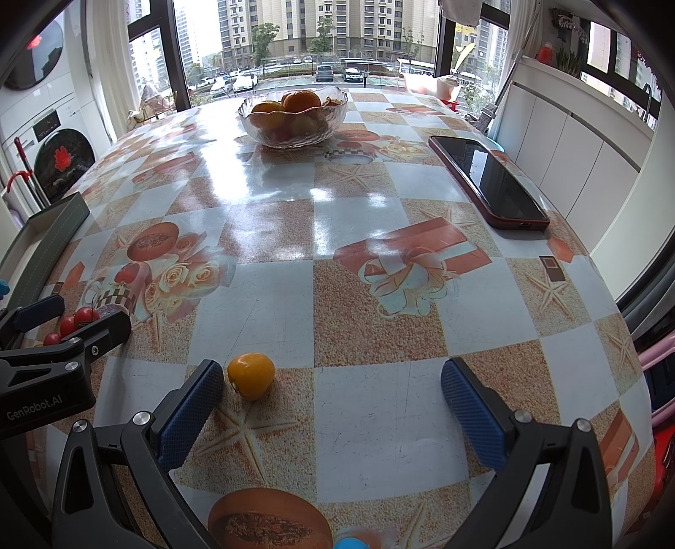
point (283,215) range from camera - 179 mm
point (232,75) range from camera - 2870 mm
point (189,301) range from camera - 136 mm
point (265,314) range from camera - 132 mm
point (264,247) range from camera - 159 mm
point (533,150) range from camera - 1056 mm
